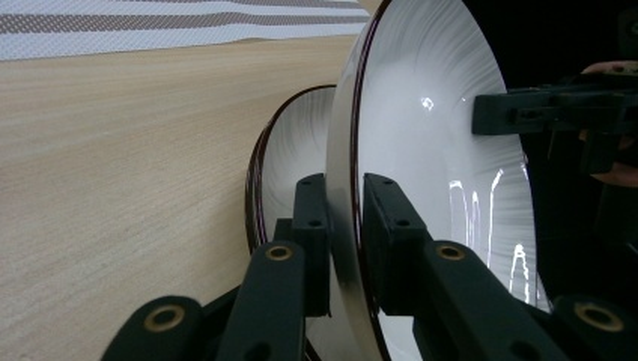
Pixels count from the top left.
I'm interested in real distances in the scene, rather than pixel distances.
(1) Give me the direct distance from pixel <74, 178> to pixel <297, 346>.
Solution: About 5 inches.
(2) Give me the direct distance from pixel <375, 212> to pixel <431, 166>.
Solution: About 4 inches.
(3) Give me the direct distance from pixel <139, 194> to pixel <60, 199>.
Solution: About 1 inch.
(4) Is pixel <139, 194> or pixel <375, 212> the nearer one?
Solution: Pixel <375, 212>.
